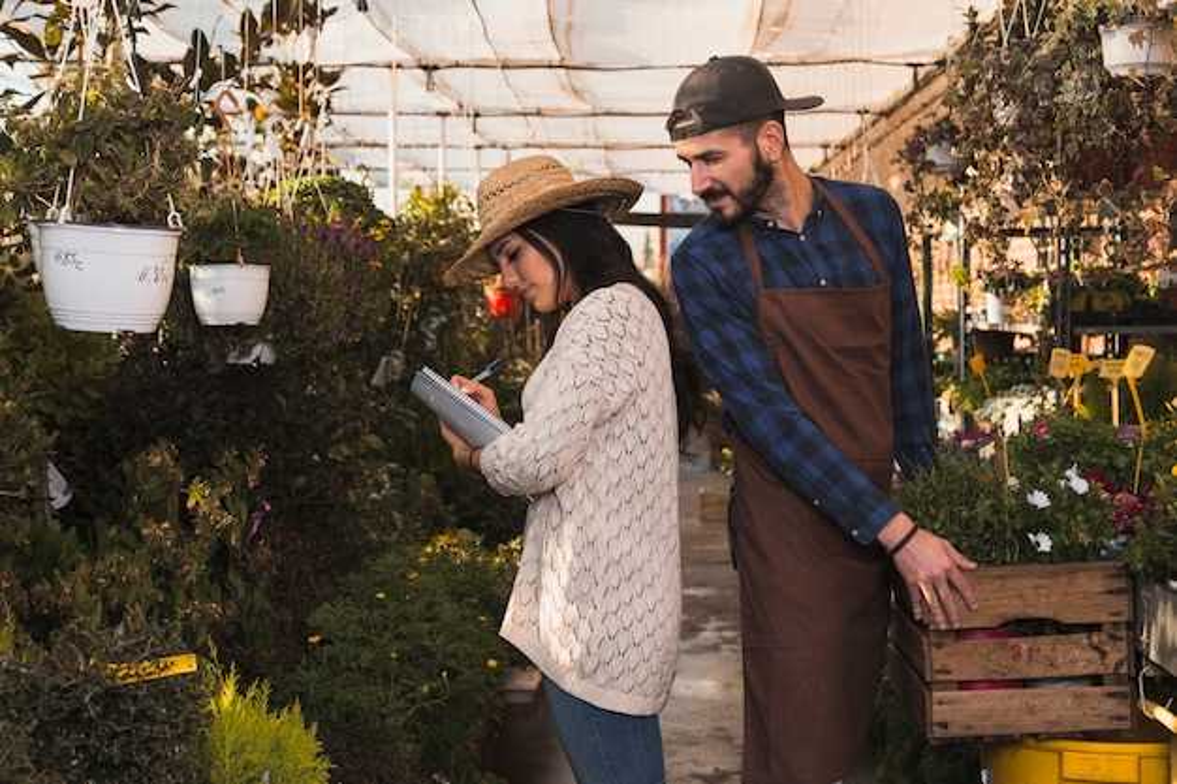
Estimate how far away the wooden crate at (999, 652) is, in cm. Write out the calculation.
Endpoints: (894, 650), (1133, 650)
Physical size ≈ 38.7 cm
Apparent size = 1133 - 894 = 239 px
Focal length ≈ 1710 px
Distance = focal length * physical size / apparent size = 1710 * 38.7 / 239 = 276.9 cm
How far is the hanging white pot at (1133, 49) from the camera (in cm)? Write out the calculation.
Endpoints: (1100, 48), (1176, 48)
Physical size ≈ 18.8 cm
Apparent size = 1176 - 1100 = 76 px
Distance = focal length * physical size / apparent size = 1710 * 18.8 / 76 = 423.0 cm
